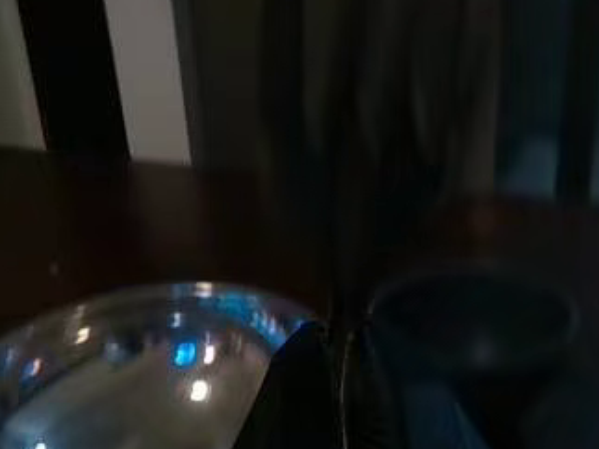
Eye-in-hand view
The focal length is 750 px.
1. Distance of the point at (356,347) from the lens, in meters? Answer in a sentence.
From where the picture was taken, the point at (356,347) is about 0.095m away.
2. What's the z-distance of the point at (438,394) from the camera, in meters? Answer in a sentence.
The distance between the lens and the point at (438,394) is 0.084m.
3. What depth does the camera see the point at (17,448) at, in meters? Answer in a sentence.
From the viewpoint of this photo, the point at (17,448) is 0.294m away.
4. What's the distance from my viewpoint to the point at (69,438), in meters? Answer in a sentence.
The range from the camera to the point at (69,438) is 0.308m.
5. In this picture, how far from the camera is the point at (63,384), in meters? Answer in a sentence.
In this image, the depth of the point at (63,384) is roughly 0.324m.
